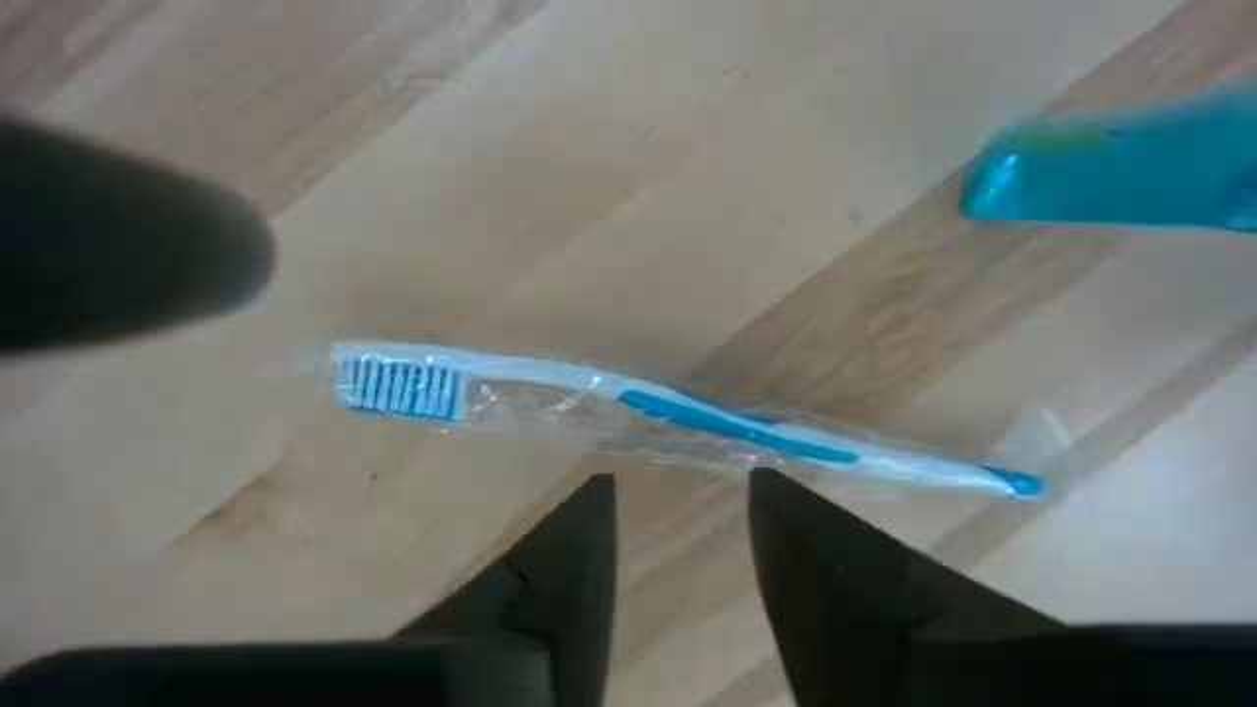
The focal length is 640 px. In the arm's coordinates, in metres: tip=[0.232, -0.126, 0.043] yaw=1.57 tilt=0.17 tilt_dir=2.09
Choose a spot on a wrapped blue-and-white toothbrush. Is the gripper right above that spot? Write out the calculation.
Wrapped blue-and-white toothbrush: at (668, 417)
Going straight down, the gripper lands at: (646, 385)
Gap right in the picture ≈ 0.006 m
Gap up in the picture ≈ -0.008 m
Picture right, in the arm's axes = (cos(yaw), sin(yaw)) = (cos(1.57), sin(1.57)) = (0.001, 1.000)
Picture up, in the arm's axes = (-sin(yaw), cos(yaw)) = (-1.000, 0.001)
Move = gap right × picture right + gap up × picture up = 0.006 × (0.001, 1.000) + (-0.008) × (-1.000, 0.001) = (0.008, 0.006) m
Goal = tip + move = (0.232, -0.126) + (0.008, 0.006) = (0.240, -0.120) m
Distance to move = √(0.008² + 0.006²) = 0.010 m
Lined up (within 0.02 m)? 0.010 < 0.02, so yes
